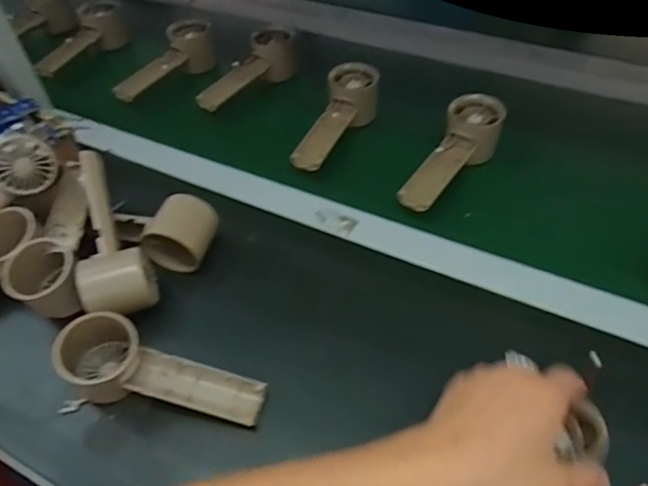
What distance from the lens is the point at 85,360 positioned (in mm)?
436

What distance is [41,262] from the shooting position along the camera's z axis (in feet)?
1.553

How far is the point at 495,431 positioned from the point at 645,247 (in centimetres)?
31.9

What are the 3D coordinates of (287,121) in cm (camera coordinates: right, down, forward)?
(-5.2, -17.1, 73.2)

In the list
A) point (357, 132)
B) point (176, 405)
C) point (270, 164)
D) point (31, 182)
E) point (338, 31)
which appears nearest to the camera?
point (176, 405)

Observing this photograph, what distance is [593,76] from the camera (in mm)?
664

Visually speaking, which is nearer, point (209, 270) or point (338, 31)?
point (209, 270)

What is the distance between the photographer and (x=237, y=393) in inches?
16.21

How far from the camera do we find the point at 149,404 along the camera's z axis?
16.30 inches

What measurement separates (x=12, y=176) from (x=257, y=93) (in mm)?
340

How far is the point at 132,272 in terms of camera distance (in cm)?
44.0

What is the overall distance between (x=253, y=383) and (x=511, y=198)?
0.344 metres

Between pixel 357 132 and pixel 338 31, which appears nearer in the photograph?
pixel 357 132

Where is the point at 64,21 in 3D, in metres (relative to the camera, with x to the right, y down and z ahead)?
(-0.413, -0.352, 0.828)

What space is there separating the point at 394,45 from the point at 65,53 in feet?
1.583

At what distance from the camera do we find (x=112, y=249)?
0.461 metres

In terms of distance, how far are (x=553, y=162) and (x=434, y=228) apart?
142 mm

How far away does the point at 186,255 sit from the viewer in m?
0.484

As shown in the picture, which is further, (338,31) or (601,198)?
(338,31)

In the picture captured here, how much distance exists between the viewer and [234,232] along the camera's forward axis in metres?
0.518

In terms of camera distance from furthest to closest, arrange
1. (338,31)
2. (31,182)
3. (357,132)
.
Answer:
(338,31), (357,132), (31,182)

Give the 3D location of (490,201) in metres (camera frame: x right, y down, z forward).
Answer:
(0.185, -0.046, 0.578)

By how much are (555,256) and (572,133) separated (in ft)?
0.423
